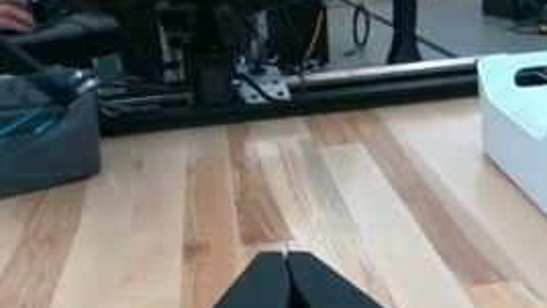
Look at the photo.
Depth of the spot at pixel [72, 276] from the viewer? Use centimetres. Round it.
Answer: roughly 46 cm
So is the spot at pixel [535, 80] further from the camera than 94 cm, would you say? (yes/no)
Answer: no
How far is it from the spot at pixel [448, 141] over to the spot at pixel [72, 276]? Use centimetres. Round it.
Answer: roughly 38 cm
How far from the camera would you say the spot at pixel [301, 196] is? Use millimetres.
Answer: roughly 556 mm
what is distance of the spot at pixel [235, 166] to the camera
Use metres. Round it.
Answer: roughly 0.63 m
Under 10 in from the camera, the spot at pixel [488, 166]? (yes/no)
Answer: no
